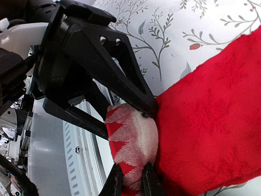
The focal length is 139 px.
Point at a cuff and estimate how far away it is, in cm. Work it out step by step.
Location: (136, 139)
Edges: (111, 153), (158, 145)
Span in the image = √((158 − 111)² + (153 − 145)²) = 48 px
Physical span ≈ 3.2 cm
Depth = focal length × physical span / span in the image = 139 × 3.2 / 48 = 9.3 cm
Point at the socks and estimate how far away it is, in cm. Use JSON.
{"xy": [207, 118], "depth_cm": 7.4}
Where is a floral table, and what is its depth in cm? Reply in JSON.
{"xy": [195, 24], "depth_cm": 11.3}
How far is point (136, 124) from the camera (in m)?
0.090
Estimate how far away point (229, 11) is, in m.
0.090
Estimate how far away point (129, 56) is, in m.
0.115
